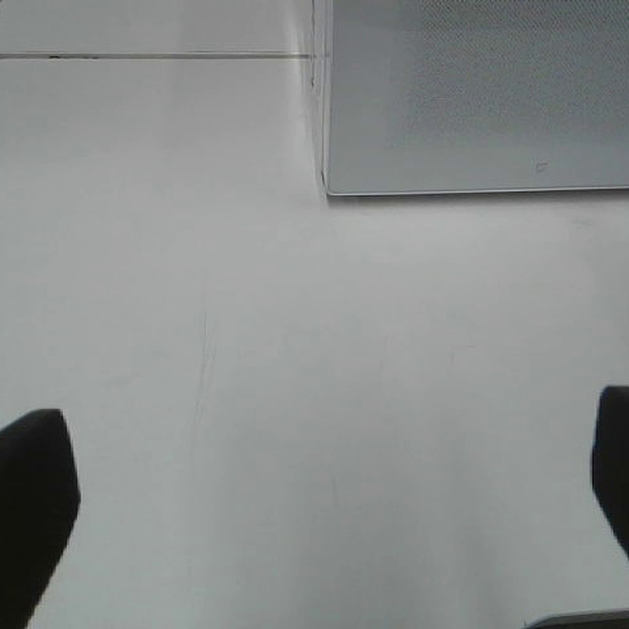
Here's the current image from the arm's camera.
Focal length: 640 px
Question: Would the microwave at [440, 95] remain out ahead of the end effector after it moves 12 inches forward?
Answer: yes

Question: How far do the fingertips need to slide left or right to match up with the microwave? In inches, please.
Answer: Roughly 3.1 inches right for the microwave.

